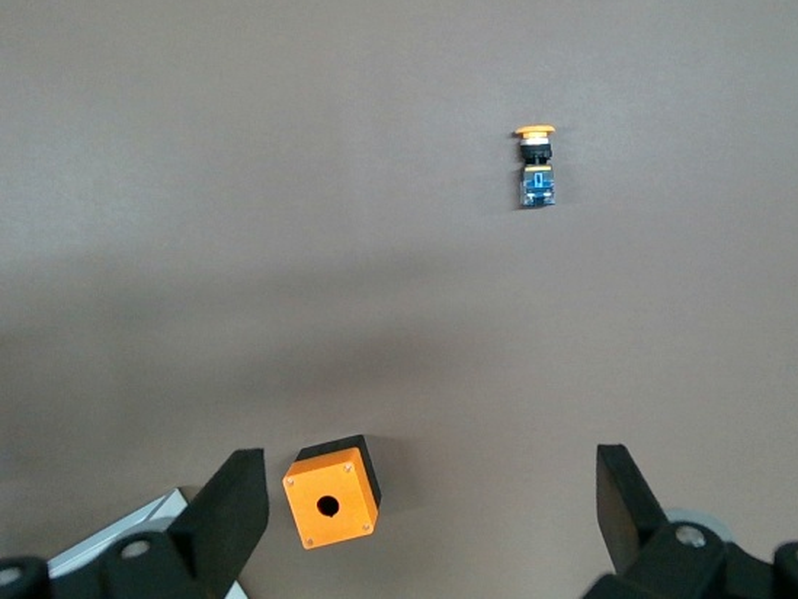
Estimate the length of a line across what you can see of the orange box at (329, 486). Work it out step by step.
Physical span ≈ 9.4 cm
Endpoints: (320, 447), (343, 541)
Apparent span = √((343 − 320)² + (541 − 447)²) = 97 px
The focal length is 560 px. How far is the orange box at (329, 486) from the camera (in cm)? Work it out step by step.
Depth = focal length × physical span ÷ apparent span = 560 × 9.4 ÷ 97 = 54.3 cm
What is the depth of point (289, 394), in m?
0.60
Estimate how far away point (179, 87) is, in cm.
56.1
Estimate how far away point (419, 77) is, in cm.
56.0
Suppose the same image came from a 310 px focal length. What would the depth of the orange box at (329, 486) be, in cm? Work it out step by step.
Depth = focal length × physical span ÷ apparent span = 310 × 9.4 ÷ 97 = 30.0 cm
